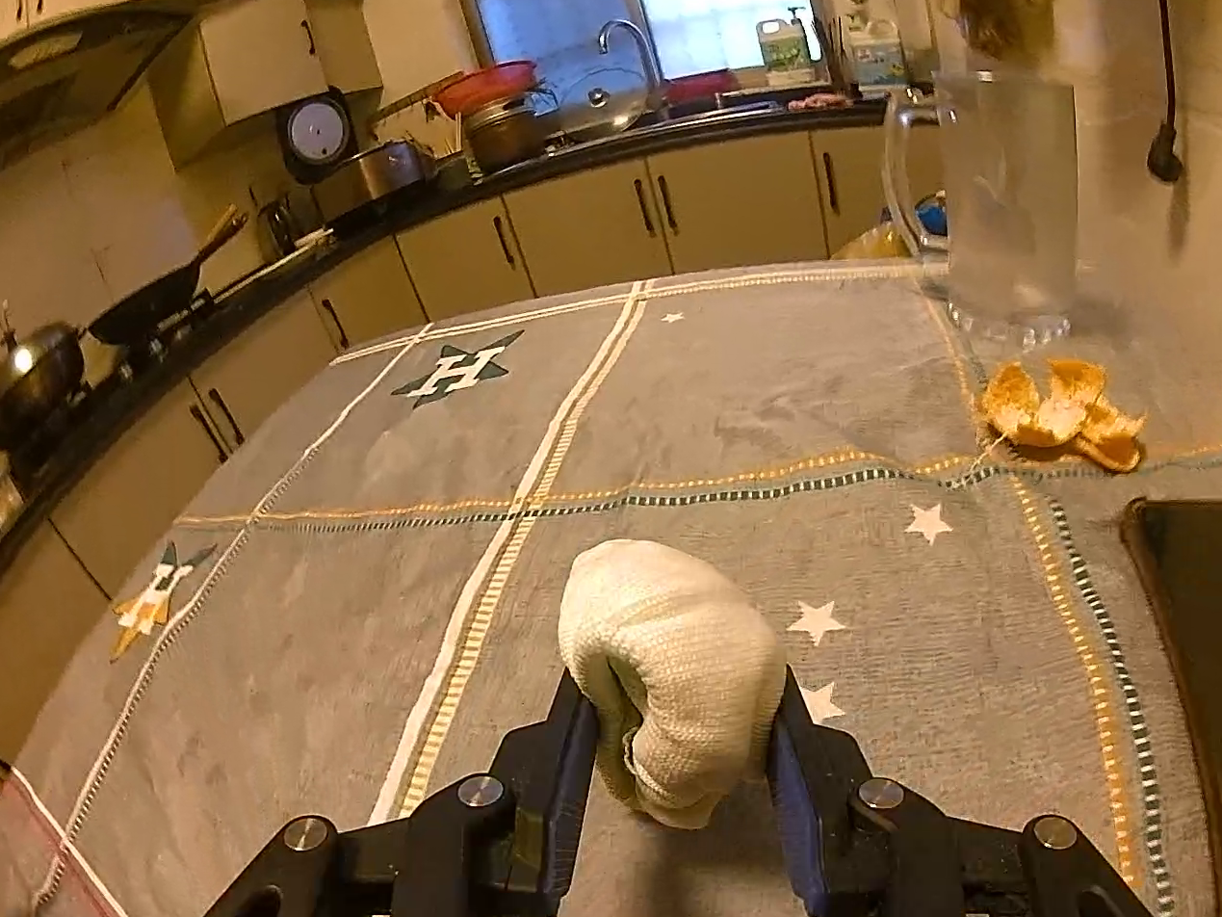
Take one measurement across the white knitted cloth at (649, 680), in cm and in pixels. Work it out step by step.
Real size: about 3.8 cm
Endpoints: (564, 661), (774, 710)
Size in the image = sqrt((774 - 564)^2 + (710 - 661)^2) = 216 px
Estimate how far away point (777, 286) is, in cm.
38.8
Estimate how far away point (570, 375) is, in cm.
34.5
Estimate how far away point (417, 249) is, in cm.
136.0
